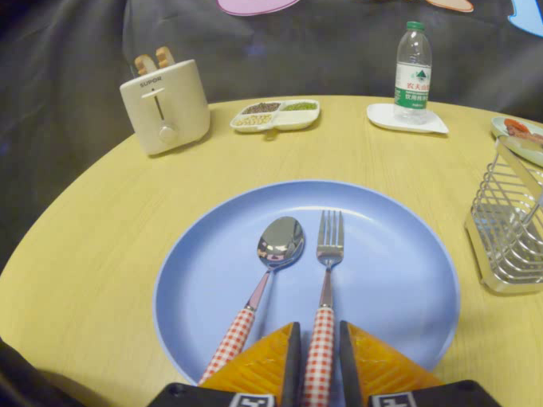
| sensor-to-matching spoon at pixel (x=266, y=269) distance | 19.8 cm. |
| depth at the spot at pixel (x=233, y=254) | 21.6 cm. |
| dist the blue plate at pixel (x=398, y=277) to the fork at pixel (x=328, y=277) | 5.2 cm. |
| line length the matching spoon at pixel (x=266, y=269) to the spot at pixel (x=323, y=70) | 64.5 cm. |
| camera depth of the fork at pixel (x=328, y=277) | 17.5 cm. |
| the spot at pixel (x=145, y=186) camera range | 36.8 cm. |
